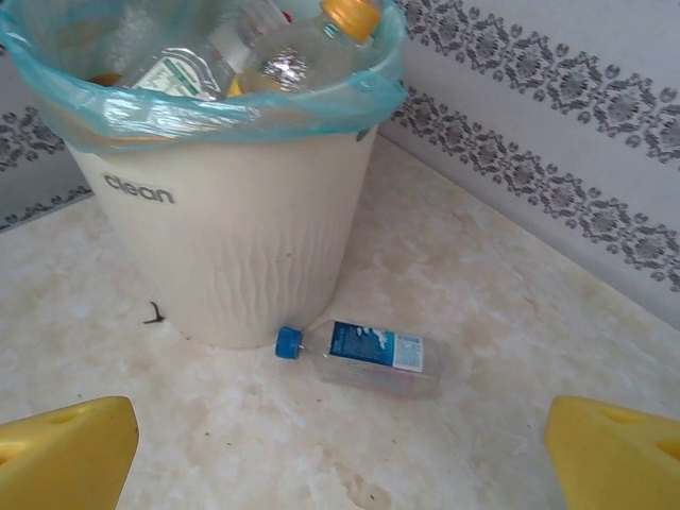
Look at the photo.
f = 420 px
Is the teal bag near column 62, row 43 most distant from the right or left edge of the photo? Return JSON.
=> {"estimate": "right"}
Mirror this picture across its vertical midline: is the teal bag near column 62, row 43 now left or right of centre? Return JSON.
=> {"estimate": "right"}
